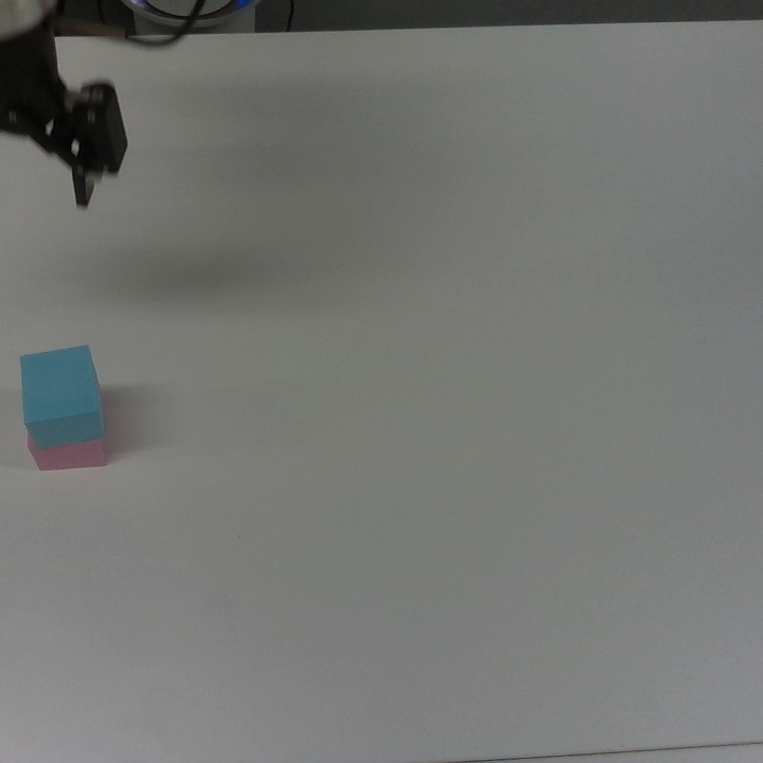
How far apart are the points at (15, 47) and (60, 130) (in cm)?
9.1
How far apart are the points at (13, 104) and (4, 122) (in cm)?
2.3
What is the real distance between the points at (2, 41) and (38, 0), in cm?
3.1
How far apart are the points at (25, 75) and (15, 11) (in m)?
0.051
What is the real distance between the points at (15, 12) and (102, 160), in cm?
13.0
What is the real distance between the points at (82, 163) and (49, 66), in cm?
7.6
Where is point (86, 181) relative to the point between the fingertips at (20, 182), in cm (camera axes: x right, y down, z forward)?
5.1, 0.5, -2.5
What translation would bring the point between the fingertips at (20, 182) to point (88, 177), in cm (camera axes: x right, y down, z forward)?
5.4, 0.3, -3.1
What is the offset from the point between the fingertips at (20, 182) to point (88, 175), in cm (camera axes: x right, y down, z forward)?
5.4, 0.2, -3.2
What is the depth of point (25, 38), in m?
0.523
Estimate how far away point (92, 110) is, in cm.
57.4
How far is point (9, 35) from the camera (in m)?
0.519
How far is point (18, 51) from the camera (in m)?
0.527
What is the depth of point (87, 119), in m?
0.582
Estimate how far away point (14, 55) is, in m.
0.527
